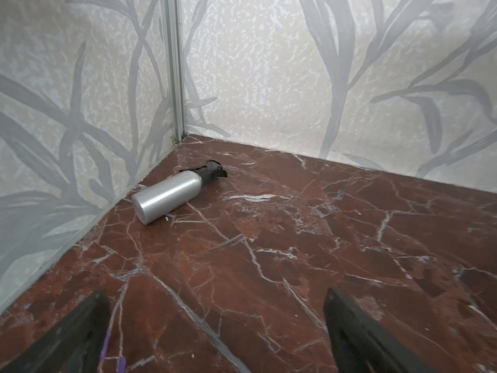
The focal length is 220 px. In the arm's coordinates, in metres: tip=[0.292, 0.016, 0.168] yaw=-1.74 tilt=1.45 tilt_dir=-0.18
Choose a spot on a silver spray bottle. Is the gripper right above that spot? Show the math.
Silver spray bottle: at (157, 199)
Going straight down, the gripper lands: below the picture
Gap right in the picture ≈ -0.078 m
Gap up in the picture ≈ 0.212 m
Picture right, in the arm's axes = (cos(yaw), sin(yaw)) = (cos(-1.74), sin(-1.74)) = (-0.168, -0.986)
Picture up, in the arm's axes = (-sin(yaw), cos(yaw)) = (0.986, -0.168)
Move = gap right * picture right + gap up * picture up = -0.078 * (-0.168, -0.986) + 0.212 * (0.986, -0.168) = (0.222, 0.041) m
New position = tip + move = (0.292, 0.016) + (0.222, 0.041) = (0.514, 0.057) m
Length of the move = sqrt(0.222^2 + 0.041^2) = 0.226 m
Lined up (within 0.02 m)? 0.226 >= 0.02, so no
